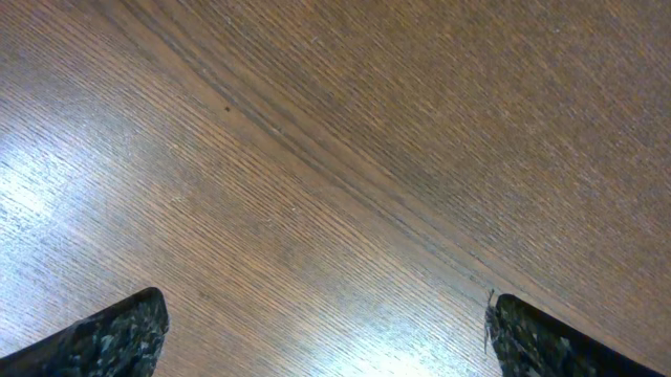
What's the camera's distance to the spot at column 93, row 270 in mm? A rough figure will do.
Roughly 187 millimetres from the viewpoint.

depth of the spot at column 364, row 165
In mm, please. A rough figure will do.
The spot at column 364, row 165 sits about 174 millimetres away.

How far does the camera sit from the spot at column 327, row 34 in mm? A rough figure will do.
The depth is 158 millimetres.

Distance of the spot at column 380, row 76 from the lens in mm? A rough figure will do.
About 163 millimetres.

